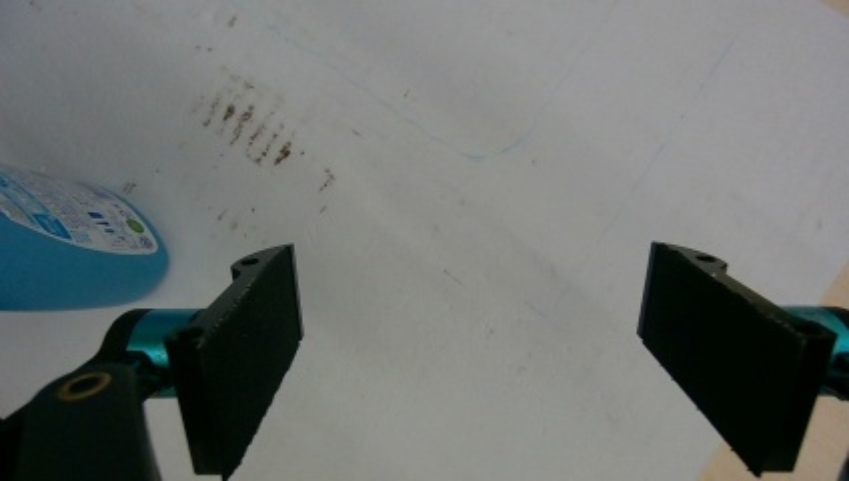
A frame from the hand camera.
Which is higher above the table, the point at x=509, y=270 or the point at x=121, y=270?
The point at x=121, y=270.

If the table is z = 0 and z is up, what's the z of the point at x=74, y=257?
Roughly 7.2 cm.

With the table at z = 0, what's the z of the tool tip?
Roughly 15.1 cm.

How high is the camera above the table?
Roughly 26.4 cm.

